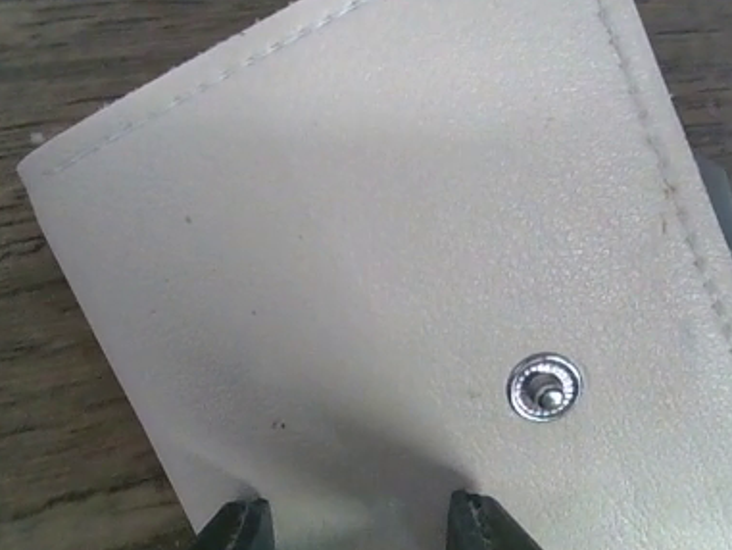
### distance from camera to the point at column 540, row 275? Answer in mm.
87 mm from the camera.

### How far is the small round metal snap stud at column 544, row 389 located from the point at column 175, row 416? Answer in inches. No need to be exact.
They're about 2 in apart.

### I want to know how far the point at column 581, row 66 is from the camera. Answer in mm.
Its depth is about 82 mm.

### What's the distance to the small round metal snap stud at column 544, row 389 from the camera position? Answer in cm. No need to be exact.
9 cm, roughly.

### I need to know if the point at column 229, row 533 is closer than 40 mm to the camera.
no

